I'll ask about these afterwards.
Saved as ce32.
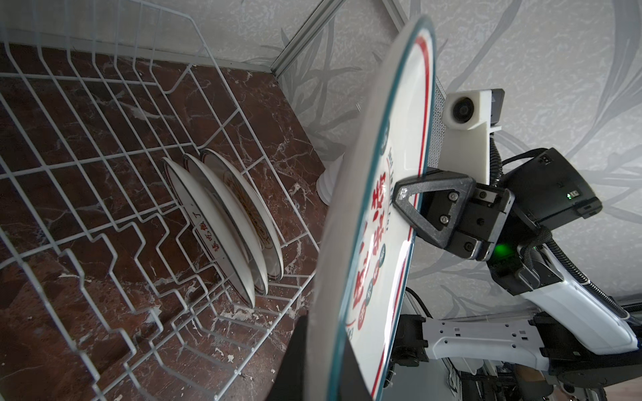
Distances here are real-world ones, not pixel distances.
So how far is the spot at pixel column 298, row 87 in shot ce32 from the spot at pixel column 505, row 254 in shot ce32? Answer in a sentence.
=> The distance is about 72.0 centimetres.
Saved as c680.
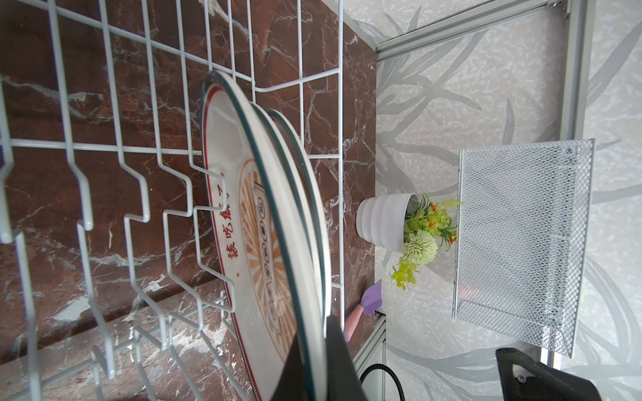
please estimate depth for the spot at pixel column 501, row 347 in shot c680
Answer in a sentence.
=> It's roughly 54.0 centimetres from the lens.
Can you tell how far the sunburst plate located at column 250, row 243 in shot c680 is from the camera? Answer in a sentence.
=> That's 17.1 centimetres.
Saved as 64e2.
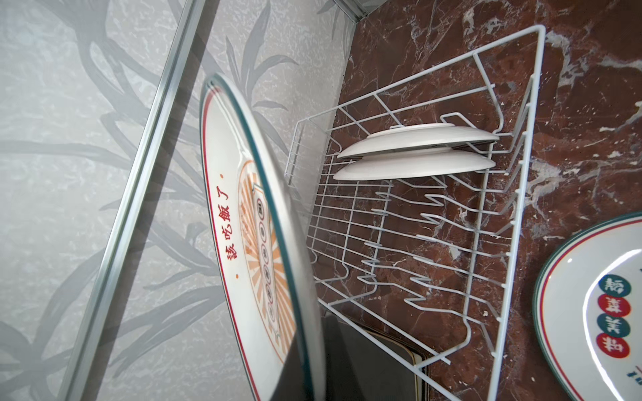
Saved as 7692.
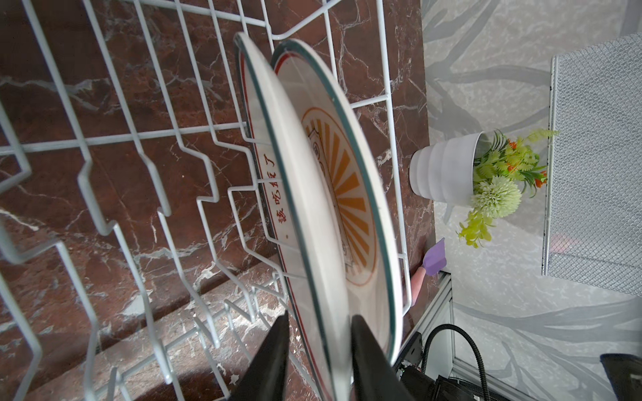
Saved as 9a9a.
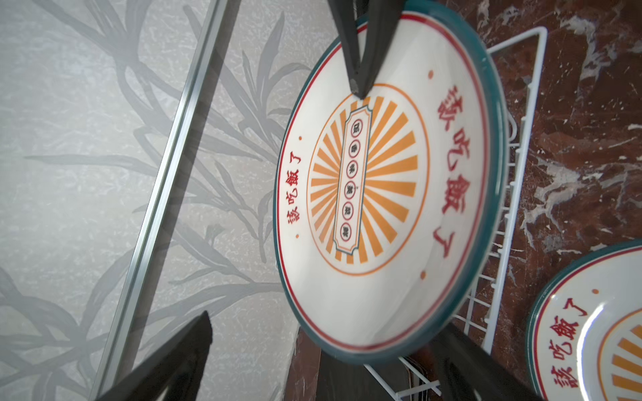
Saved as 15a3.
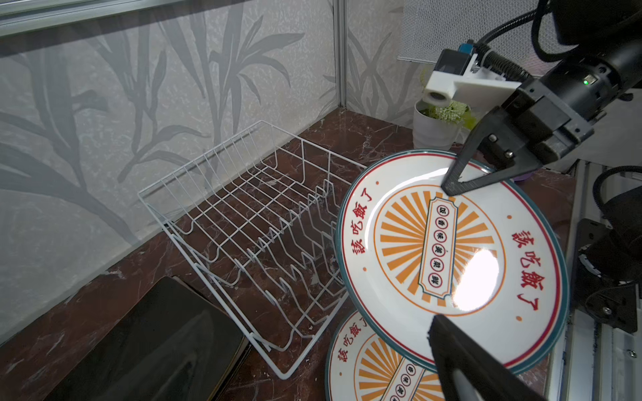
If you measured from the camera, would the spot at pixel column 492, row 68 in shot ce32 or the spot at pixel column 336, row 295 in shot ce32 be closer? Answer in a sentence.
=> I'd say the spot at pixel column 336, row 295 in shot ce32.
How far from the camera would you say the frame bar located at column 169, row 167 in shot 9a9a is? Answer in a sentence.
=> It's about 46.4 centimetres away.
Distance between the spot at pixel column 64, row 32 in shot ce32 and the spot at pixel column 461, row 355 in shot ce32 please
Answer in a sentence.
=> I'd say 85.8 centimetres.
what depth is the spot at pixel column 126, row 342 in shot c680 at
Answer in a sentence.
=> That's 19.3 centimetres.
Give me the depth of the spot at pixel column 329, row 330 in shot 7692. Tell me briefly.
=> Estimated at 6.9 centimetres.
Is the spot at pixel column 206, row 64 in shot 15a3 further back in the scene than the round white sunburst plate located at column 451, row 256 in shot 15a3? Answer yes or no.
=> Yes
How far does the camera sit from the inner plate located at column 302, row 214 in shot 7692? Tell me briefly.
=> Approximately 6.1 centimetres.
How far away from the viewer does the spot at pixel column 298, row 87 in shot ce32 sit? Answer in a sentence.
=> That's 77.5 centimetres.
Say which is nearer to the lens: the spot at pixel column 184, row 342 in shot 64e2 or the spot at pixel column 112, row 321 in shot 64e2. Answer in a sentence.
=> The spot at pixel column 112, row 321 in shot 64e2 is closest.
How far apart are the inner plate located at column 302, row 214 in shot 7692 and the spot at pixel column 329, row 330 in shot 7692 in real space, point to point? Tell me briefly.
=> Roughly 3.5 centimetres in a straight line.
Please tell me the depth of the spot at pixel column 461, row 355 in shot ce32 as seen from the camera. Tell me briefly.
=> 45.5 centimetres.
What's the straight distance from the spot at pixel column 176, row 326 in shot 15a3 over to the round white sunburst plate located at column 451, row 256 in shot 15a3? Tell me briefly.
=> Roughly 39.8 centimetres.
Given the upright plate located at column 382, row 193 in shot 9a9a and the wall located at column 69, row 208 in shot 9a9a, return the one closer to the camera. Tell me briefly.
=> Going with the upright plate.
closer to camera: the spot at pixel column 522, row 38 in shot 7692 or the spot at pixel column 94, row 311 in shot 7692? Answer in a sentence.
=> It's the spot at pixel column 94, row 311 in shot 7692.
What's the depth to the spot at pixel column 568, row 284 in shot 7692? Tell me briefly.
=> Estimated at 47.8 centimetres.
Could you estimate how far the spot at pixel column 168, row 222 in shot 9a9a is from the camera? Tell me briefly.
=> 49.8 centimetres.
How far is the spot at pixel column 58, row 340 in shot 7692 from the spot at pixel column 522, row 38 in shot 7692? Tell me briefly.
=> Roughly 72.3 centimetres in a straight line.
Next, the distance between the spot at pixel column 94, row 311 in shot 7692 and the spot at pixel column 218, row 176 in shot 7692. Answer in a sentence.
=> The distance is about 12.6 centimetres.
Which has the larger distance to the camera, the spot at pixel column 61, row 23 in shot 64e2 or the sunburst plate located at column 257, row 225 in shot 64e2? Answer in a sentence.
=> The spot at pixel column 61, row 23 in shot 64e2 is farther.
